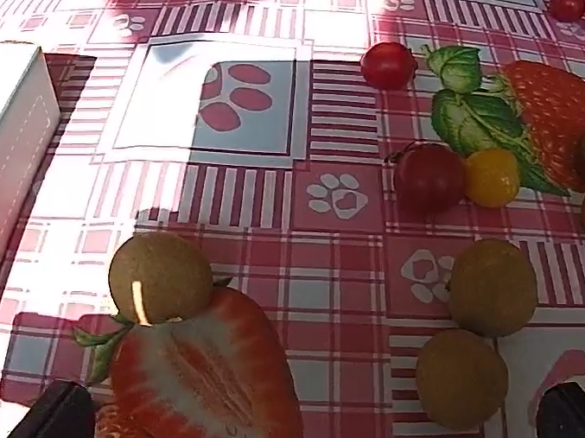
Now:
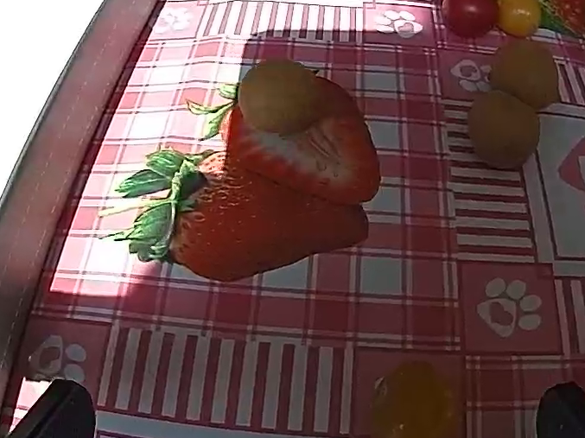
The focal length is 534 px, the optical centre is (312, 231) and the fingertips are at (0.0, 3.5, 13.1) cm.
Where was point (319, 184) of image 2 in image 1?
out of view
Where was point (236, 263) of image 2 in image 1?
out of view
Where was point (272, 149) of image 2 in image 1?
[171, 403]
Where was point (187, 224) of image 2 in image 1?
out of view
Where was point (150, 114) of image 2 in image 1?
[31, 338]
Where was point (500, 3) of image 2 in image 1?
[469, 166]
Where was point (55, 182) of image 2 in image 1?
out of view
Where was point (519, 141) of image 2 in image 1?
[479, 403]
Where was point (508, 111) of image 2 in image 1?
[468, 359]
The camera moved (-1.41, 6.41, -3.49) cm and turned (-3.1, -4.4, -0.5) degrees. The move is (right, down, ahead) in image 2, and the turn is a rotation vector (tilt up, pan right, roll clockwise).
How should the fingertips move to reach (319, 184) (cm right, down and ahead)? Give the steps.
In image 1: out of view, so can't triangulate
Estimated depth ≈ 16.4 cm
Right of the camera = (x - centre x) × depth / focal length = (319 - 312) × 16.4 / 534 = 0.2 cm
Down from the camera = (y - centre y) × depth / focal length = (184 - 231) × 16.4 / 534 = -1.4 cm
From the fingertips = (right, down, depth) - fingertips = (0.2, -1.4, 16.4) - (0.0, 3.5, 13.1) = (0.2, -4.9, 3.3) cm
Would the fingertips close on that exact spot? no
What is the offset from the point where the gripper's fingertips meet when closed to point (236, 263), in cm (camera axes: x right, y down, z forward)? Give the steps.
In image 1: out of view, so can't triangulate
Estimated depth ≈ 15.0 cm
Right of the camera = (x - centre x) × depth / focal length = (236 - 312) × 15.0 / 534 = -2.1 cm
Down from the camera = (y - centre y) × depth / focal length = (263 - 231) × 15.0 / 534 = 0.9 cm
From the fingertips = (right, down, depth) - fingertips = (-2.1, 0.9, 15.0) - (0.0, 3.5, 13.1) = (-2.1, -2.6, 1.9) cm
Would the fingertips close on that exact spot? no
